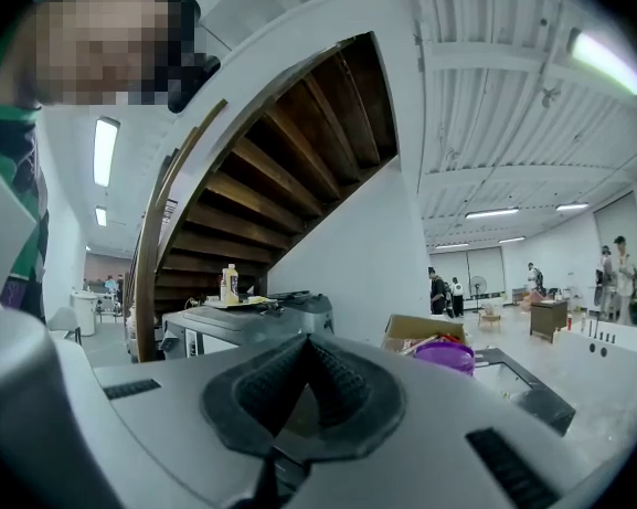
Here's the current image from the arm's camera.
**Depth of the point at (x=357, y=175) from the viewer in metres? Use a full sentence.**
From the lens, the point at (x=357, y=175) is about 1.60 meters away.

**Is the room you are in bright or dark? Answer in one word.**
Bright

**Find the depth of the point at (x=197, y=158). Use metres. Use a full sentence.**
The distance between the camera and the point at (x=197, y=158) comes out to 1.25 meters.

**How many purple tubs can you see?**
There is one purple tub.

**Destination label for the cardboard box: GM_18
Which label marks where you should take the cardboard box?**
You should take the cardboard box to GM_18.

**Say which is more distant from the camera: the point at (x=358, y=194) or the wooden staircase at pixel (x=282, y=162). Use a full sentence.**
Between the point at (x=358, y=194) and the wooden staircase at pixel (x=282, y=162), the one lying at greater depth is the point at (x=358, y=194).

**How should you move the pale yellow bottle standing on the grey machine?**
Grip it gently around its body and keep it upright so that nothing spills.

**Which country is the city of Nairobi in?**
Kenya

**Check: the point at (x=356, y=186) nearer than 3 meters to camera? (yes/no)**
Yes.

